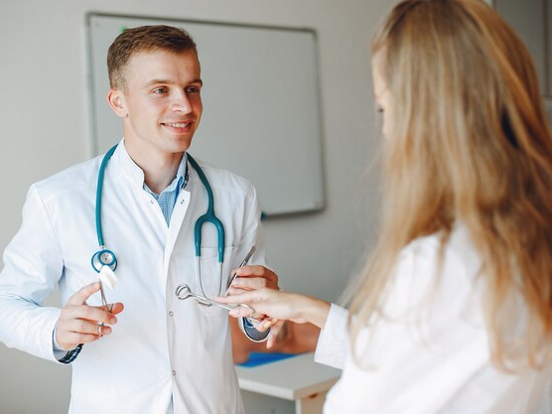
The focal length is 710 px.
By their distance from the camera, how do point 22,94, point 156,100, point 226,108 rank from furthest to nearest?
point 226,108 → point 22,94 → point 156,100

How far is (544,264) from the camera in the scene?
0.96 metres

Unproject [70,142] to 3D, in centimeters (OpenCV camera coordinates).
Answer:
(-89, -28, 305)

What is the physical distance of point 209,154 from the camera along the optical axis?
11.5 ft

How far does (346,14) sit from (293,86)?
647 millimetres

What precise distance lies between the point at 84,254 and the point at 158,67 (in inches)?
19.4

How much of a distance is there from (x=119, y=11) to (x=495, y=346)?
2.68 meters

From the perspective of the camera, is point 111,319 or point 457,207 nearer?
point 457,207

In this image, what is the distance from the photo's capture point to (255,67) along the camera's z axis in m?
3.70

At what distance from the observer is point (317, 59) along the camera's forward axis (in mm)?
4011

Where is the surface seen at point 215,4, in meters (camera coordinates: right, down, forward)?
(-0.30, -1.01, 3.52)

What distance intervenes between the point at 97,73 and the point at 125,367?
1.84 meters

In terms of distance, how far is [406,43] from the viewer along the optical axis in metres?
1.01

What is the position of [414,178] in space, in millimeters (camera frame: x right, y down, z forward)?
(197, -41, 1007)

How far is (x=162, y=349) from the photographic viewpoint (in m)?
1.62

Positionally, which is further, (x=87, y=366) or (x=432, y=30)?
(x=87, y=366)

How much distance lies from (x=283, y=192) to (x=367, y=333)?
112 inches

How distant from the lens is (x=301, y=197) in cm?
392

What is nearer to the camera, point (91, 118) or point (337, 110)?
point (91, 118)

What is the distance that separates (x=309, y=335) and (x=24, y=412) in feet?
4.04

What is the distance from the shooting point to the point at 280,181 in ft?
12.5

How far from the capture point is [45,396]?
9.79ft

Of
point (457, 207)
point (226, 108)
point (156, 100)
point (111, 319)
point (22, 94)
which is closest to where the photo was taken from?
point (457, 207)
